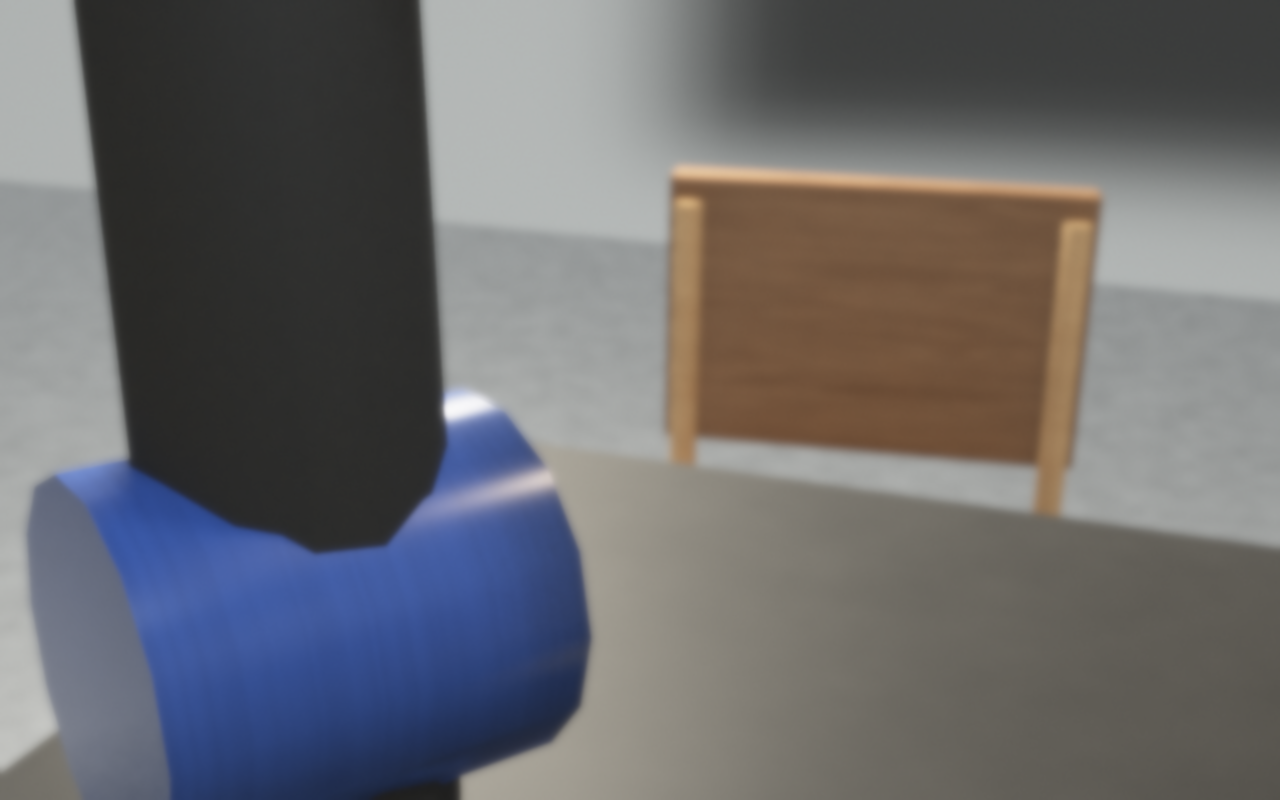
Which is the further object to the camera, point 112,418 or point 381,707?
point 112,418

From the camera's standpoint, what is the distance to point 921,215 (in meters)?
1.498

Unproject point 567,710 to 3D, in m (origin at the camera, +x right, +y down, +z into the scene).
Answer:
(-0.020, 0.085, 0.417)

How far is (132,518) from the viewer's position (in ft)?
1.175

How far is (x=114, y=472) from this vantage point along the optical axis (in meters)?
0.377

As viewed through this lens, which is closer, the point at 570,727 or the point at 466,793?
the point at 466,793

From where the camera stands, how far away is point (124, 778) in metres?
0.375

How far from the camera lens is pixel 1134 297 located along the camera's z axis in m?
4.383

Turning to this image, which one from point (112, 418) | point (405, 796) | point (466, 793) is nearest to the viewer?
point (405, 796)

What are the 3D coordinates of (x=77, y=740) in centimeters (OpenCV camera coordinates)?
(-15.0, 9.1, 40.8)

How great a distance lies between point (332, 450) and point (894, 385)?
1239mm

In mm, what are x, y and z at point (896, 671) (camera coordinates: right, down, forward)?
(122, 130, 730)

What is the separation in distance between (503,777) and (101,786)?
0.865ft

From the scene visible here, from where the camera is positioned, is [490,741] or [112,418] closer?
[490,741]

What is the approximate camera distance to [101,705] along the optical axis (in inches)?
14.98

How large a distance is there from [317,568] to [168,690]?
0.045m

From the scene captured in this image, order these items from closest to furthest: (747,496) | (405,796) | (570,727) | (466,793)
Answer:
(405,796), (466,793), (570,727), (747,496)

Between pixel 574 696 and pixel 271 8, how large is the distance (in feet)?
0.641

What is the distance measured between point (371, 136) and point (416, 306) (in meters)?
0.044

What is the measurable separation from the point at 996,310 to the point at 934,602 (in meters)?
0.765

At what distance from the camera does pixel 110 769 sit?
38.5cm

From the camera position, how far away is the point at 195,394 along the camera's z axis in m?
0.358

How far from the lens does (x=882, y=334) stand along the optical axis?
154.4 centimetres
